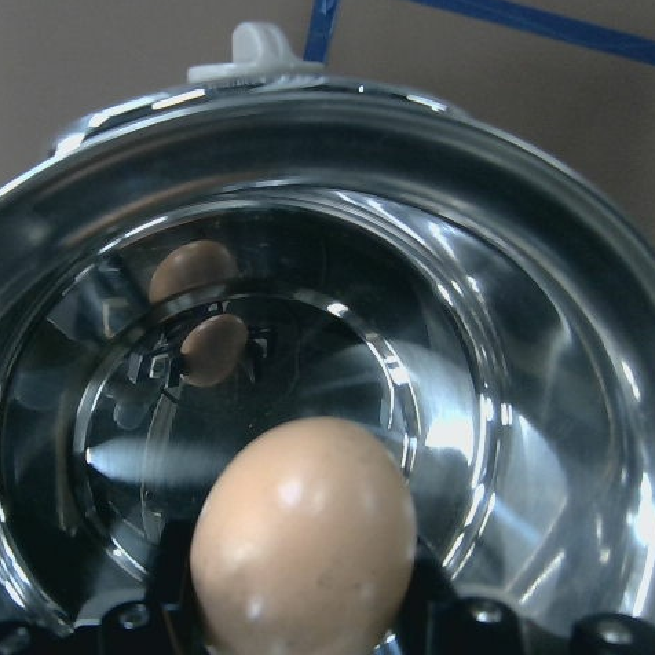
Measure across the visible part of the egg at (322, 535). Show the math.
Real size ≈ 4.6 cm
Endpoints: (193, 535), (416, 535)
Apparent size = 416 - 193 = 223 px
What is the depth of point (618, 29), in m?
0.283
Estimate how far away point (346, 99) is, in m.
0.143
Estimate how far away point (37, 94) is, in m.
0.256
